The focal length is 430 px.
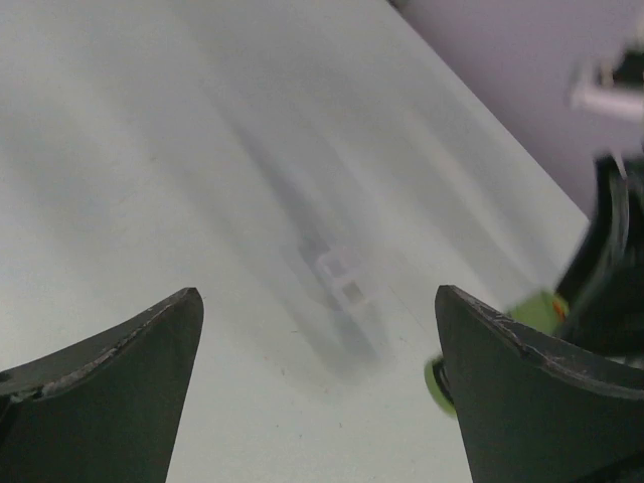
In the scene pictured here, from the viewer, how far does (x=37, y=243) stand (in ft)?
1.073

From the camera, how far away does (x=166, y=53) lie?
1.633 ft

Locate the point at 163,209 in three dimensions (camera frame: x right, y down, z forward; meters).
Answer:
(-0.142, -0.028, 0.386)

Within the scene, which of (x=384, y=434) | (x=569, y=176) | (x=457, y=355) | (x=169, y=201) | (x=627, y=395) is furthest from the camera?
(x=569, y=176)

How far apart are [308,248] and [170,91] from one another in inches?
9.08

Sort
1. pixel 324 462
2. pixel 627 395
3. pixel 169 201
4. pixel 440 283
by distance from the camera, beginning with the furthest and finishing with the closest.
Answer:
1. pixel 440 283
2. pixel 169 201
3. pixel 324 462
4. pixel 627 395

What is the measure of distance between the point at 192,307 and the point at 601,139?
2.550 feet

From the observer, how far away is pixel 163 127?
0.438m

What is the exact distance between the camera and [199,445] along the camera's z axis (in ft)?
0.980

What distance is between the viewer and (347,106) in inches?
23.01

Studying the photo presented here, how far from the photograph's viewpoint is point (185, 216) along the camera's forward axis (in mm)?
392

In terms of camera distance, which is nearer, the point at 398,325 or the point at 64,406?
the point at 64,406

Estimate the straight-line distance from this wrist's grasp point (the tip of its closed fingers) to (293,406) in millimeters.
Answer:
221

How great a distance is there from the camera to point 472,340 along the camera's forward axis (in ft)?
0.369

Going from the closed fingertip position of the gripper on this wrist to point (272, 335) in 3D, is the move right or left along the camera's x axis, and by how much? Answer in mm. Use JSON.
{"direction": "left", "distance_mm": 40}

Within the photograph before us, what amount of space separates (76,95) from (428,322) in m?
0.412

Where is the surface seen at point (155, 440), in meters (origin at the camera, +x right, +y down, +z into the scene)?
(-0.042, 0.050, 0.108)

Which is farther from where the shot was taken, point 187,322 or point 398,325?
point 398,325

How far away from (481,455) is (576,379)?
0.047 metres

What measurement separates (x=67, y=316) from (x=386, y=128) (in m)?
0.445

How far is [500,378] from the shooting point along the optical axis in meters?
0.096

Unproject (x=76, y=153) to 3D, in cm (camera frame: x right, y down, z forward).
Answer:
(-21.7, -7.8, 38.1)

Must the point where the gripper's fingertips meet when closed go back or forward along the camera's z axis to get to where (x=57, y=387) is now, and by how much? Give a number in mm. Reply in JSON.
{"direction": "back", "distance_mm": 81}

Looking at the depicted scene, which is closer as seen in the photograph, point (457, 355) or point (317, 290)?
point (457, 355)

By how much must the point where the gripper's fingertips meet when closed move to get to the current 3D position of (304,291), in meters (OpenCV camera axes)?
(-0.015, 0.027, 0.251)

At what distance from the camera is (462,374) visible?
0.398 feet

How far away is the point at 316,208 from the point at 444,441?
25.3 cm
